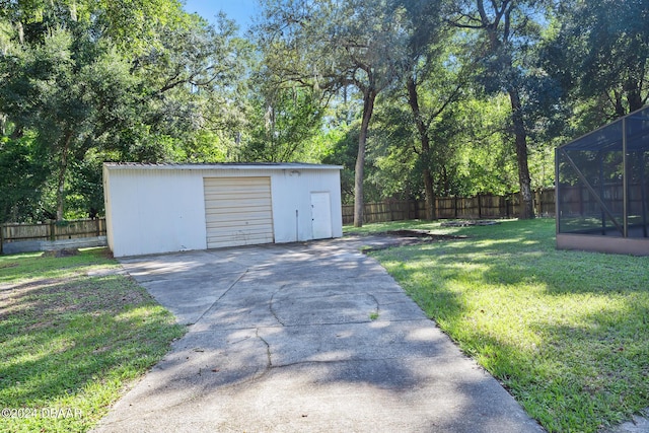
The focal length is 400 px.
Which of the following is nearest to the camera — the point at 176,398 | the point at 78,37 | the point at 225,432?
the point at 225,432

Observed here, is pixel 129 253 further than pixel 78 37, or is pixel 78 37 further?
pixel 78 37

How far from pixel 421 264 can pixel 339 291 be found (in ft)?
7.82

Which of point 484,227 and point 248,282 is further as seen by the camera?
point 484,227

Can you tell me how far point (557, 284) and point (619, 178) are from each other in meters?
4.68

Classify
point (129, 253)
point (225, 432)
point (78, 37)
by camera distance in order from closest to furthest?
point (225, 432) < point (129, 253) < point (78, 37)

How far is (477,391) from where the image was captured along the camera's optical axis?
108 inches

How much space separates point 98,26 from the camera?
1520 cm

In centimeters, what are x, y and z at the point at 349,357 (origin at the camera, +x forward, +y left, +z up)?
(340, -21, -120)

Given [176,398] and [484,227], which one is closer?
[176,398]

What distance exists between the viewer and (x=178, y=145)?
776 inches

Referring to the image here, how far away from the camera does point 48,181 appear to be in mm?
16828

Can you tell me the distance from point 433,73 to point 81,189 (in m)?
17.5

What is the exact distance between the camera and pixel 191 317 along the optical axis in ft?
15.6

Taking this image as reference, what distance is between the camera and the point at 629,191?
8164 millimetres

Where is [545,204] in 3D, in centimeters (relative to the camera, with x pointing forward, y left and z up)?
(2000, -1104, 61)

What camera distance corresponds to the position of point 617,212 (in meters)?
8.06

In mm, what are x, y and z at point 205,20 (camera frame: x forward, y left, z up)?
(19734, 5885, 9666)

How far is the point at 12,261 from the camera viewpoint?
39.8 ft

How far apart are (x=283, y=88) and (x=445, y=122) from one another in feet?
26.6

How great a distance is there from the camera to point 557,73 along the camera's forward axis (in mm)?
13680

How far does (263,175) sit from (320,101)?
8251mm

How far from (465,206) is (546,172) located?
811 centimetres
